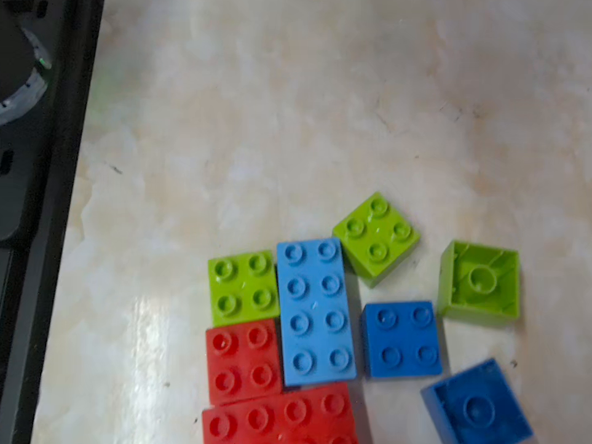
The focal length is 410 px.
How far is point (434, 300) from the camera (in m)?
0.213
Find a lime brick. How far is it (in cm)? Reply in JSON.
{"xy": [378, 238], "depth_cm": 20.4}
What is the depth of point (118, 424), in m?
0.193
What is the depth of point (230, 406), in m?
0.177
